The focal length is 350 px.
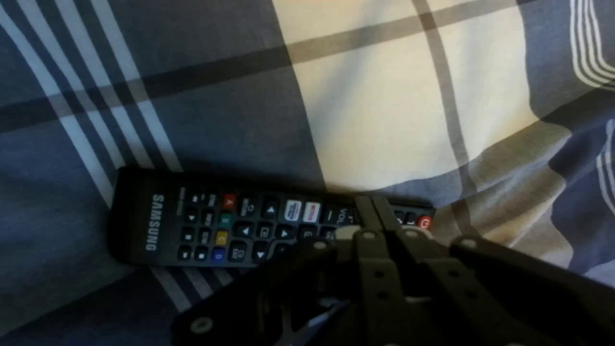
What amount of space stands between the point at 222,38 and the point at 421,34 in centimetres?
10.1

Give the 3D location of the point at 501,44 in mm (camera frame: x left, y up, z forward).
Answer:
(-114, 77, 210)

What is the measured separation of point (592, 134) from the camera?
0.24m

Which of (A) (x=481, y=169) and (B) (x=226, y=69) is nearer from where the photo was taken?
(B) (x=226, y=69)

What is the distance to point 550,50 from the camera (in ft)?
0.78

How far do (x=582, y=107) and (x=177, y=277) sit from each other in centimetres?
27.0

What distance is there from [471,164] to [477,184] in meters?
0.01

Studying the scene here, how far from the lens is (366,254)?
0.363 ft

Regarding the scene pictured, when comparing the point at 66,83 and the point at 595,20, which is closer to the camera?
the point at 66,83

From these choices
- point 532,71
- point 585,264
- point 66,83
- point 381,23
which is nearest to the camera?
point 66,83

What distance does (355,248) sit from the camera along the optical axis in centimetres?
12.0

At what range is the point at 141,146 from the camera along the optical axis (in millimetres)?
146

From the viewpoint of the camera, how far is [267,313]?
93 millimetres

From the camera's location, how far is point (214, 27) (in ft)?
0.48

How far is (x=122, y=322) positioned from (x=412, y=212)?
0.15 meters

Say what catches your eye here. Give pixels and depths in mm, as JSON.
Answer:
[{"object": "remote control", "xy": [254, 219], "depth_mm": 163}]

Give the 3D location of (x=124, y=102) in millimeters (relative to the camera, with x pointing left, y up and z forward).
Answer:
(73, 29, 140)

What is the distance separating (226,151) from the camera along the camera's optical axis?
0.16 m
